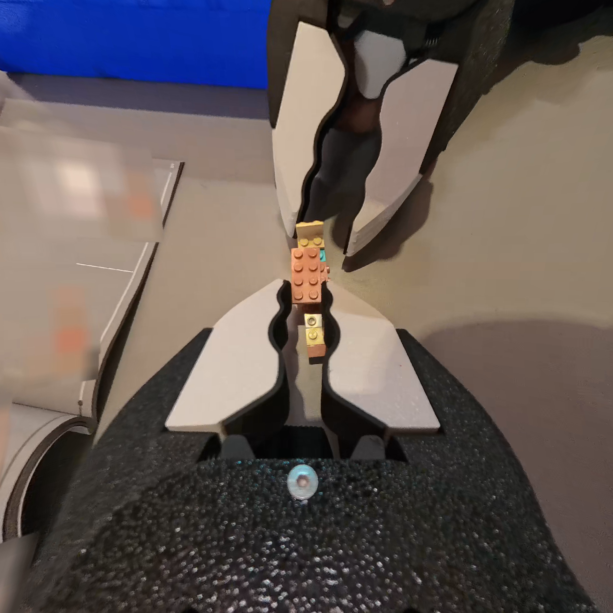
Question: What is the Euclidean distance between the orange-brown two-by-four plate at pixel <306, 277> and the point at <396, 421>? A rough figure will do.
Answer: 9 centimeters

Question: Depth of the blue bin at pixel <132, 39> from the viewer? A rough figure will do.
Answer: 19 centimeters

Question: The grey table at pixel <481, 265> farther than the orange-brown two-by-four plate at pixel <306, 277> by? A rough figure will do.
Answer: 3 centimeters

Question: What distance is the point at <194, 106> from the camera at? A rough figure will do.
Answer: 21 centimeters

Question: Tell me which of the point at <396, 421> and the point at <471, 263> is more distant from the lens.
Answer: the point at <471, 263>

